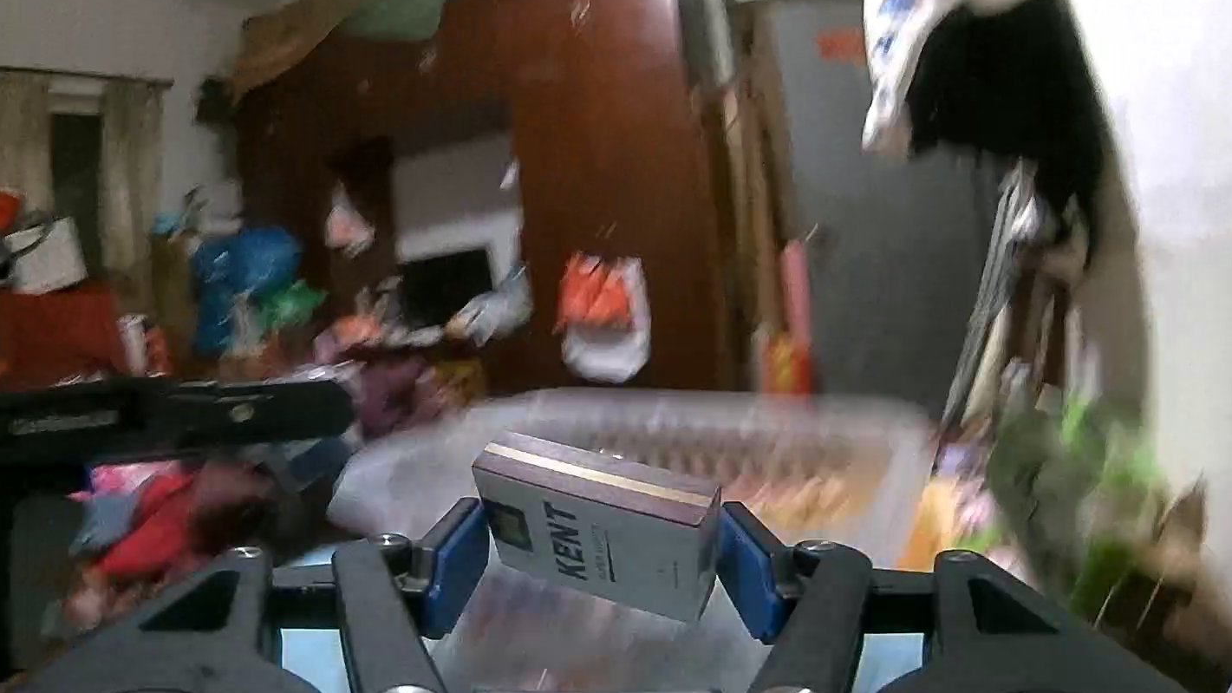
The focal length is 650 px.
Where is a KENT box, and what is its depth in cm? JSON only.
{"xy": [631, 533], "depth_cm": 12.2}
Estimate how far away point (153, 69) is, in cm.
302.8
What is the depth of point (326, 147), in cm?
309.3
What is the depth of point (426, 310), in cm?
326.0
